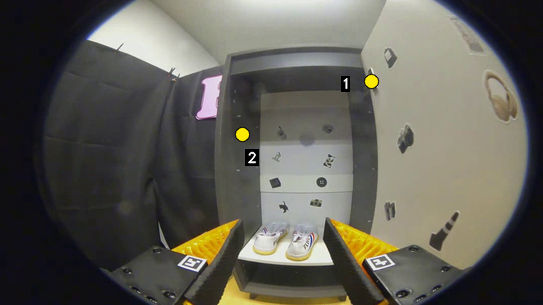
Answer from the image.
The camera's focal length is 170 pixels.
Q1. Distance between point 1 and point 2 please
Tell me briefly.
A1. Roughly 371 mm.

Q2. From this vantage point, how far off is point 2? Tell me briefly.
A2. It's about 472 mm away.

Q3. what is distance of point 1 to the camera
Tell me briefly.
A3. Point 1 sits about 279 mm away.

